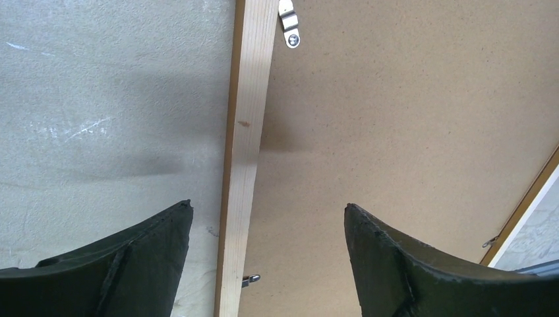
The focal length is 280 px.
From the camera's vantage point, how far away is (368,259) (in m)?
0.11

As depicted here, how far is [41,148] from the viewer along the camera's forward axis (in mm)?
136

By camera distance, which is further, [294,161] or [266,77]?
[294,161]

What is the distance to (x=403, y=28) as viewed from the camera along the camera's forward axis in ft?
0.55

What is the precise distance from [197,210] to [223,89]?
0.08 metres

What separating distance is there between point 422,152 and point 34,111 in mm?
246

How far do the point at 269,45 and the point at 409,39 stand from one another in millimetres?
93

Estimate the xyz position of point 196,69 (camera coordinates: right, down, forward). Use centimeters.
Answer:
(-4.4, -4.6, 14.2)

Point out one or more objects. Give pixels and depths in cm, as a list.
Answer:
- pale rail [247,132]: 15.4 cm

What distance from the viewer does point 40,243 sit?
15.9 cm

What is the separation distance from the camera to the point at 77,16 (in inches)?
4.58

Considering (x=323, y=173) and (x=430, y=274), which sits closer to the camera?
(x=430, y=274)

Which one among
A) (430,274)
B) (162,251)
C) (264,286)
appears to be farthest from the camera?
(264,286)

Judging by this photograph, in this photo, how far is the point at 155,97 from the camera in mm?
142

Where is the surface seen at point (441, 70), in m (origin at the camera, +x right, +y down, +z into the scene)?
(0.108, -0.061, 0.191)

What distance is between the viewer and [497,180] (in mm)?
287

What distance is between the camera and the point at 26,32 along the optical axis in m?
0.11

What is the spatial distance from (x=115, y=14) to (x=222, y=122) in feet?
0.22
